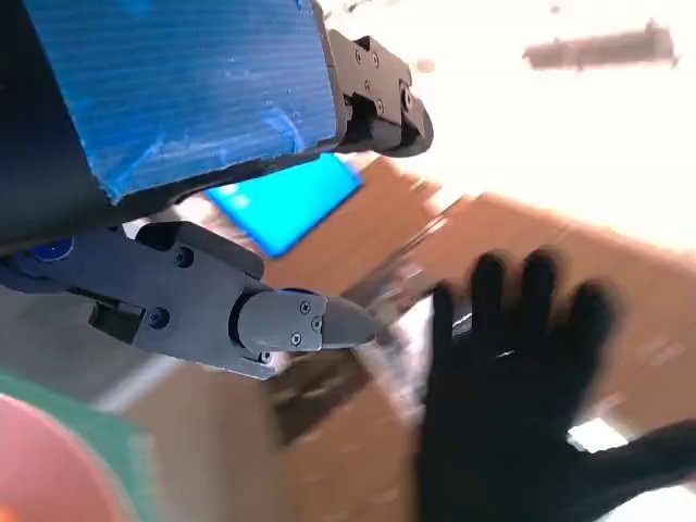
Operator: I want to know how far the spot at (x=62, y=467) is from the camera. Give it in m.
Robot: 0.287
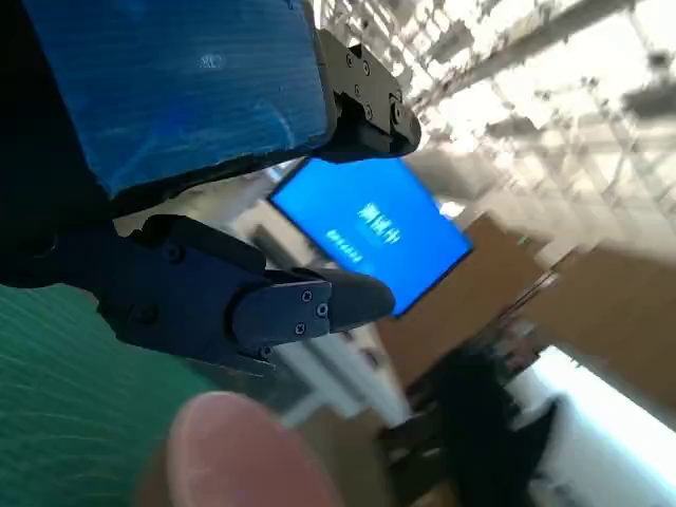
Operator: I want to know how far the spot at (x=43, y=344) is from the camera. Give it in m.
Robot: 0.354
